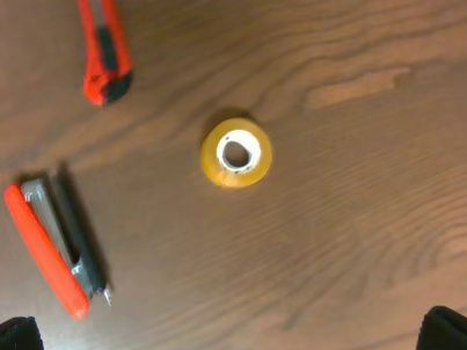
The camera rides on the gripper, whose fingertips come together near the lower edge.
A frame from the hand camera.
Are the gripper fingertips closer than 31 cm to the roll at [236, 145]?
yes
